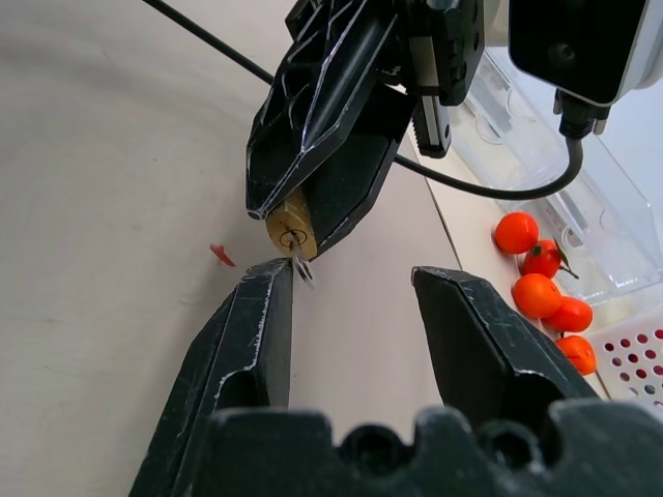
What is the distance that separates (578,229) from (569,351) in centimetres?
14.4

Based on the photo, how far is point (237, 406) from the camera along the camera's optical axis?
6.2 centimetres

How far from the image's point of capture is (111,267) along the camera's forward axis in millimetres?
165

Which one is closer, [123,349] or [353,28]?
[353,28]

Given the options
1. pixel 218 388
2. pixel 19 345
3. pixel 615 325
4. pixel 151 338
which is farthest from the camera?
pixel 615 325

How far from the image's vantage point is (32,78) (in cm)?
18.3

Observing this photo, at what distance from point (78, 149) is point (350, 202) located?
0.435ft

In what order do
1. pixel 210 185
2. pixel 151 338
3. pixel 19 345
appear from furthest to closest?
1. pixel 210 185
2. pixel 151 338
3. pixel 19 345

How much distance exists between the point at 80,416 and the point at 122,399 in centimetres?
1.4

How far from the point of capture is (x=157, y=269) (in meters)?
0.177

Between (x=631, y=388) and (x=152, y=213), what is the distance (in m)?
0.445

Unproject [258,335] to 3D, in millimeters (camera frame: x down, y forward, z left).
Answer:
(14, 66, 11)

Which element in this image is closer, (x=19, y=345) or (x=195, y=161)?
(x=19, y=345)

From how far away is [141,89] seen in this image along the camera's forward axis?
0.219 meters

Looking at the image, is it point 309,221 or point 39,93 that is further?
point 39,93

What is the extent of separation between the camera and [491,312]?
7.2 cm

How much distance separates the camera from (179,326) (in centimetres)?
17.1

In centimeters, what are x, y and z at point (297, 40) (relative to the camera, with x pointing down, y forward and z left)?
(-6.1, 11.9, 0.9)

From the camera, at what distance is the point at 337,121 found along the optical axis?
10.2 cm

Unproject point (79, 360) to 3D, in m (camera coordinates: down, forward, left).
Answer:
(0.040, 0.142, 0.088)

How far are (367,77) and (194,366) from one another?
85 mm

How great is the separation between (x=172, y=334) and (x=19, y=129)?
107mm

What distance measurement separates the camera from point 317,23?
12.6 cm
